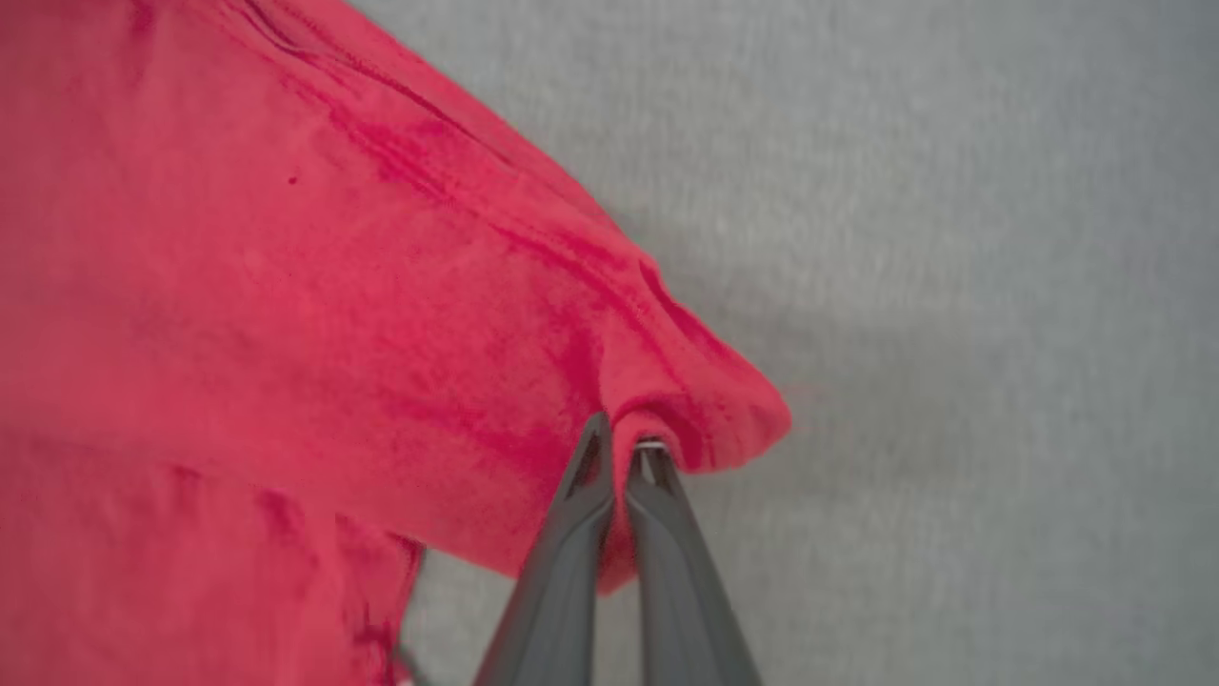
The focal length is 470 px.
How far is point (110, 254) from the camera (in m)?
0.144
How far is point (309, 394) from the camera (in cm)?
14.8
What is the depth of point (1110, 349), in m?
0.178
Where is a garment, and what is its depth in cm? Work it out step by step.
Position in the image: (336, 308)
Opposite edges: (394, 43), (394, 621)
Size in pixels = 621 - 43 = 578 px
Real size ≈ 18.7 cm
Distance = focal length × real size / size in pixels = 470 × 18.7 / 578 = 15.2 cm
